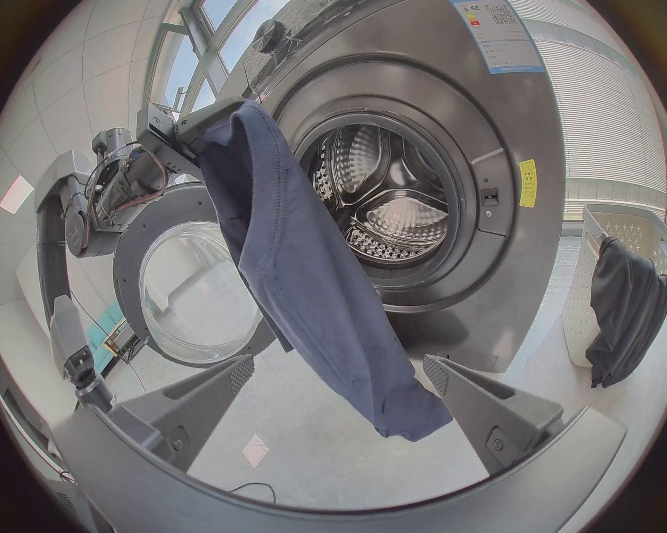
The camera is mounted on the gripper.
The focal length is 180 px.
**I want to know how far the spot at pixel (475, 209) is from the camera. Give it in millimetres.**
186 mm

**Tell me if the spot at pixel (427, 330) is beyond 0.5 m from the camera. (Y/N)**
N

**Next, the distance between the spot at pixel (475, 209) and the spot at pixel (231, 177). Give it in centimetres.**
28.5 cm

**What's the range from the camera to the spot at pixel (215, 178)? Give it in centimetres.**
15.0 cm

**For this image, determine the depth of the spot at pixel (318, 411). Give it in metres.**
0.458 m

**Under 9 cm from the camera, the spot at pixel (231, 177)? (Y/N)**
N

